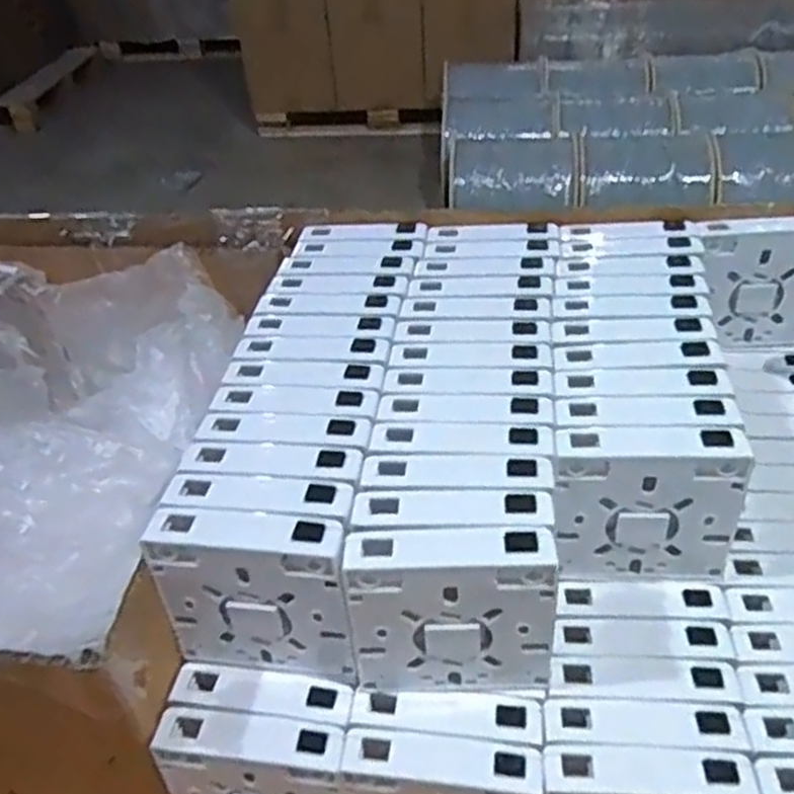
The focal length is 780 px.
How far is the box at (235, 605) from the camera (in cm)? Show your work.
Endpoints: (142, 551), (342, 551)
Physical span ≈ 9.0 cm
Span in the image = 342 - 142 = 200 px
Depth = focal length * physical span / span in the image = 780 * 9.0 / 200 = 35.1 cm
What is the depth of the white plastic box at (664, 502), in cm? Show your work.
Endpoints: (552, 500), (744, 500)
Physical span ≈ 9.3 cm
Span in the image = 744 - 552 = 192 px
Depth = focal length * physical span / span in the image = 780 * 9.3 / 192 = 37.8 cm
